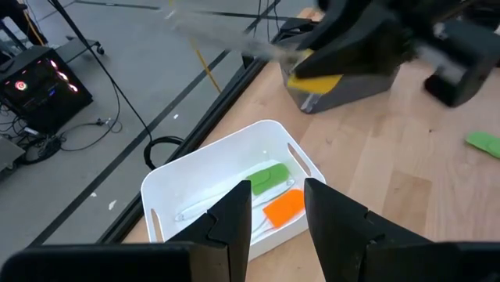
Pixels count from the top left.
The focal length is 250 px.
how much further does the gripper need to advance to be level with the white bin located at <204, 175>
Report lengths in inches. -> 8.9in
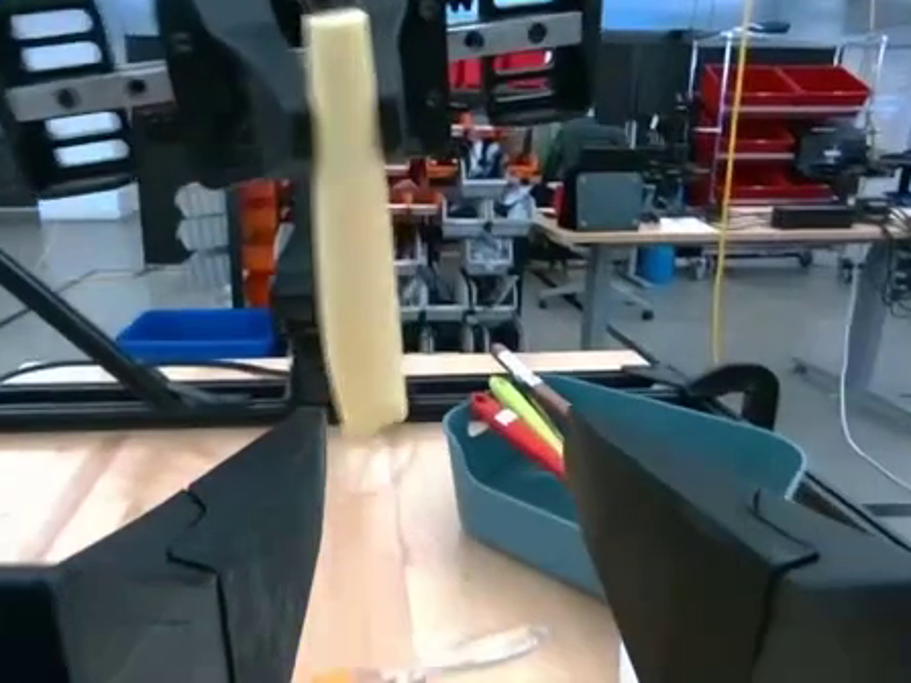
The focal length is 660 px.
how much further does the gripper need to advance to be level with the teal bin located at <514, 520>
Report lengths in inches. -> 9.5in
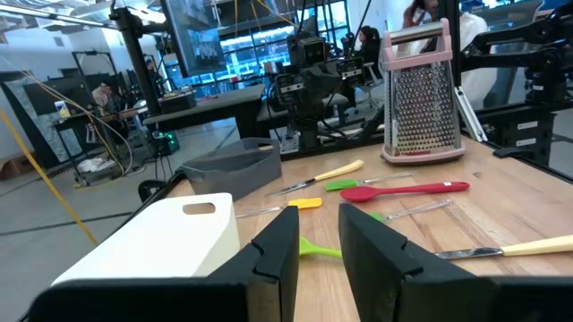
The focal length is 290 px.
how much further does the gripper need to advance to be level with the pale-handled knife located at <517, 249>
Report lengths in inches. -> 6.5in
